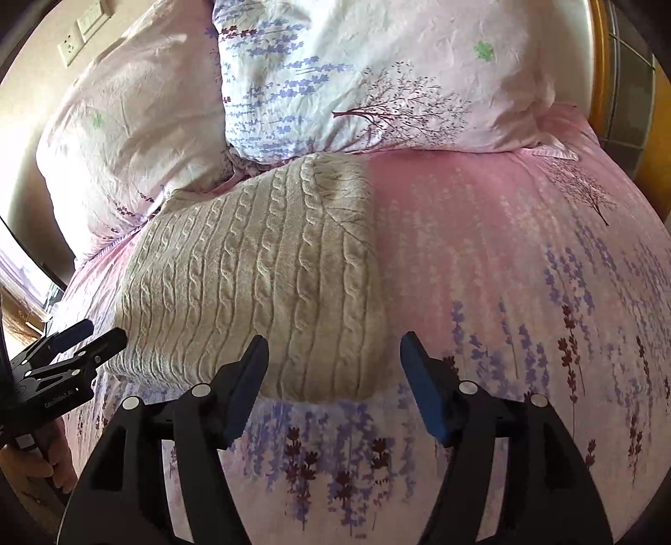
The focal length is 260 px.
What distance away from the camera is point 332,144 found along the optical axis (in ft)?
0.898

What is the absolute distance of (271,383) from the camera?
0.412ft

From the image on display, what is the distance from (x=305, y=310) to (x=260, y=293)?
0.032 m

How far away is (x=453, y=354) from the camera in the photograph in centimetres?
14.2

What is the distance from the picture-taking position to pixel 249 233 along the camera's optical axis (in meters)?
0.180

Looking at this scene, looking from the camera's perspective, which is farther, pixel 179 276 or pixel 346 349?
pixel 179 276

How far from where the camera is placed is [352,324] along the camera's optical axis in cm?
13.5

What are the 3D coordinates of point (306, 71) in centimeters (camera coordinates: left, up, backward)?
(3.0, 20.6, -20.5)

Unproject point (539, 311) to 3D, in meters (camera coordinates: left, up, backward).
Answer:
(-0.146, -0.028, -0.140)

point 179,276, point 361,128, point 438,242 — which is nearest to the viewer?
point 179,276

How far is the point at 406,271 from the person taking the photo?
0.614 ft

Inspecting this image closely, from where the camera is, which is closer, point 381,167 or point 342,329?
point 342,329

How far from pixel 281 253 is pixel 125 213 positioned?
36.0 cm

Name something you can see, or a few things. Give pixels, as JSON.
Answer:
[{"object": "wall socket", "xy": [84, 29]}]

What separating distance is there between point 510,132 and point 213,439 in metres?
0.354

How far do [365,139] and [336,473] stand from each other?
306 mm

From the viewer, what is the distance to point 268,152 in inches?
11.59

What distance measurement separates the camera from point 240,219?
0.193 metres
